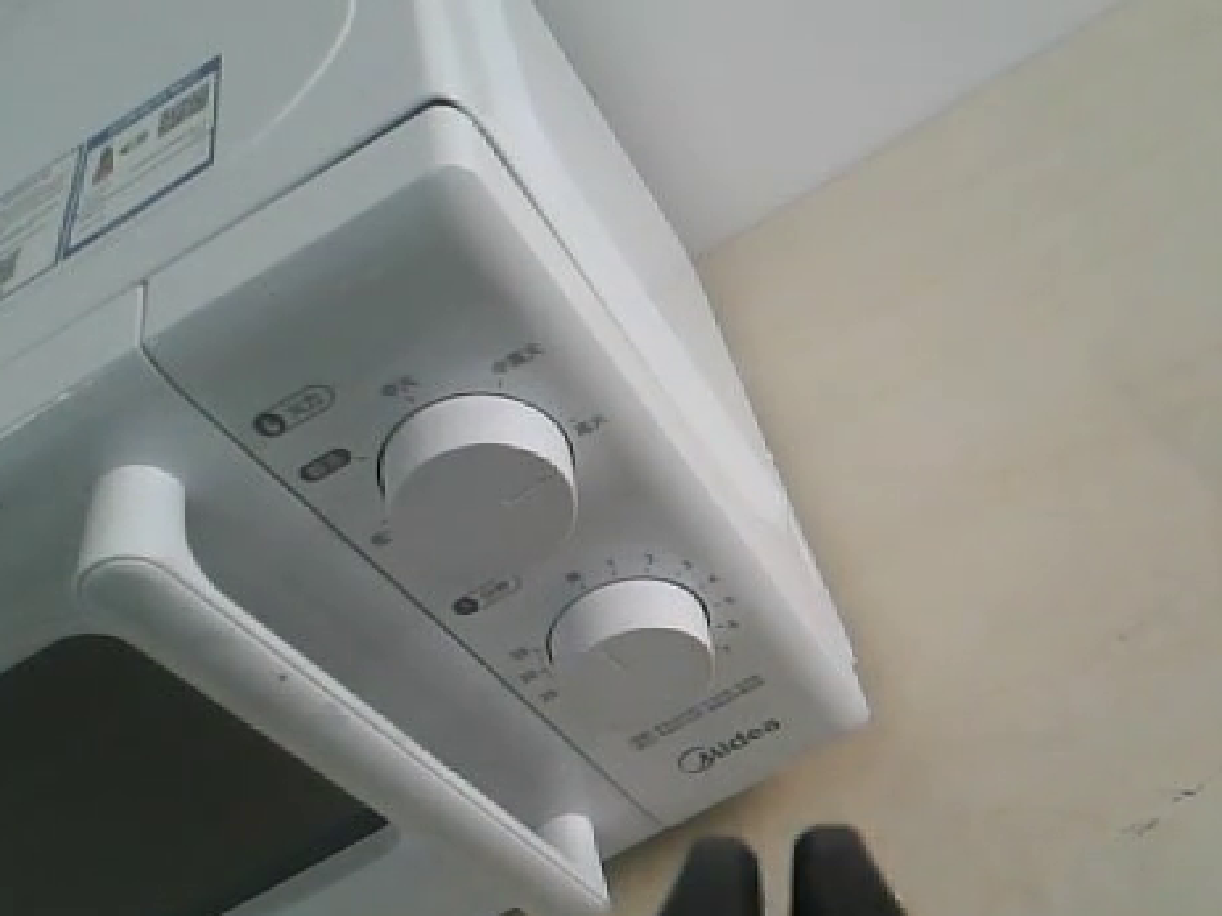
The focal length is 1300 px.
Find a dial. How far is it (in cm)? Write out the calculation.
Position in the image: (481, 471)
Edge pixels: (387, 504), (573, 467)
Size in the image = √((573 - 387)² + (504 - 467)²) = 190 px
Actual size ≈ 4.3 cm
Distance = focal length · actual size / size in the image = 1300 · 4.3 / 190 = 29.4 cm
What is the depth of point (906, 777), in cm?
44.0
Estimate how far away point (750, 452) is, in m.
0.461
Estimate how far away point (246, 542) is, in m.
0.312
